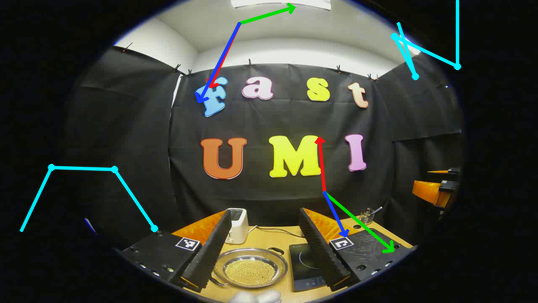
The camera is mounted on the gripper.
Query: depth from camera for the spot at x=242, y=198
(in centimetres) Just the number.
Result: 78
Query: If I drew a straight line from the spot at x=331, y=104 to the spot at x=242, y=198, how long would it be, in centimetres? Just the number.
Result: 93
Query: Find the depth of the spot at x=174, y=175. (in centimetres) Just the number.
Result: 76
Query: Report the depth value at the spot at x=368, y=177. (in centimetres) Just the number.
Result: 78
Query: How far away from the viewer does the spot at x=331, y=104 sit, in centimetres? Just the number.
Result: 82
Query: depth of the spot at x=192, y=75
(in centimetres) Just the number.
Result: 79
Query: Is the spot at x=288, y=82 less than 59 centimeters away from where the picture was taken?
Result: no
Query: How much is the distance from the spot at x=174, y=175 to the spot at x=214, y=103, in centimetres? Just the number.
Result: 63
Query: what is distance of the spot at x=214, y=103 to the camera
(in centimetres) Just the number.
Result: 79
